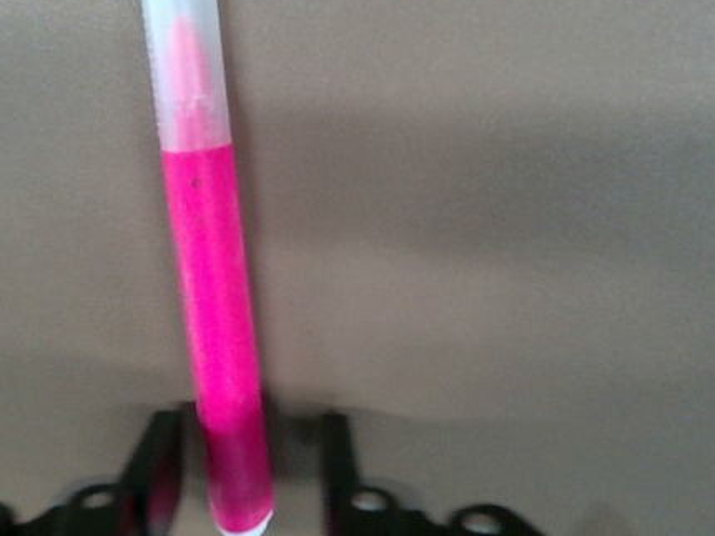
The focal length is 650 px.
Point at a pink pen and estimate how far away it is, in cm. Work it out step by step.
Position in the image: (180, 4)
Edges: (178, 259), (244, 252)
Apparent size = sqrt((244 - 178)^2 + (259 - 252)^2) = 66 px
Physical size: about 1.4 cm
Distance = focal length * physical size / apparent size = 650 * 1.4 / 66 = 13.8 cm
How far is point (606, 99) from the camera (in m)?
0.133
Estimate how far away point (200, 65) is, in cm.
12.8
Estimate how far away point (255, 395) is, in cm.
14.6
